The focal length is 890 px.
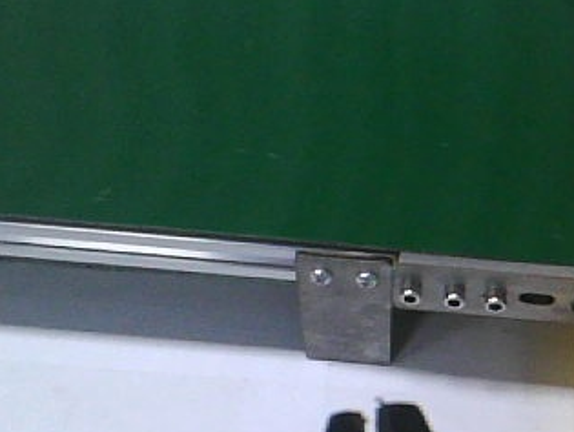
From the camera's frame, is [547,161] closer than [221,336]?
Yes

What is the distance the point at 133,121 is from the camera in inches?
13.32

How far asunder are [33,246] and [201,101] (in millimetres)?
80

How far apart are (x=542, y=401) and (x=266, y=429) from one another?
105mm

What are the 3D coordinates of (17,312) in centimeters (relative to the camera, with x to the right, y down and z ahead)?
(-10.9, 3.9, 37.8)

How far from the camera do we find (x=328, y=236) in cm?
30.1

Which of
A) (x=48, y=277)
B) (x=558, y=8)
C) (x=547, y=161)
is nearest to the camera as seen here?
(x=547, y=161)

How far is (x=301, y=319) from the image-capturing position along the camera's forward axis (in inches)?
12.96

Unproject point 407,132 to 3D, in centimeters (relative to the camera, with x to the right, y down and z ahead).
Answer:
(4.4, -3.1, 32.7)

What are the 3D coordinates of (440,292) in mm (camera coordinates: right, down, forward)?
(51, 26, 297)

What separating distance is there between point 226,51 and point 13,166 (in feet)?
0.299

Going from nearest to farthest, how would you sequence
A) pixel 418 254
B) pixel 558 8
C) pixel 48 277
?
pixel 418 254 < pixel 558 8 < pixel 48 277

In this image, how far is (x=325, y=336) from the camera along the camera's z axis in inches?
13.27

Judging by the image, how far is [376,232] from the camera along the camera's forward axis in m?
0.300

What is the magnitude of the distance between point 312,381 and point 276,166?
88 mm

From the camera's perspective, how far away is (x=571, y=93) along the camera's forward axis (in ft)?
1.097

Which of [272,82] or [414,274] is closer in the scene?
[414,274]

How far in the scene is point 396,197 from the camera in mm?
309

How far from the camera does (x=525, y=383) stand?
1.116 ft

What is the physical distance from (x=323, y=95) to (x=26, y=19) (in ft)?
0.416

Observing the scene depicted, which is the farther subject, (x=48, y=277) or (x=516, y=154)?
(x=48, y=277)

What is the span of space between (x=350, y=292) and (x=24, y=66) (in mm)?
157

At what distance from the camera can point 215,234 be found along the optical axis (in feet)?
1.000
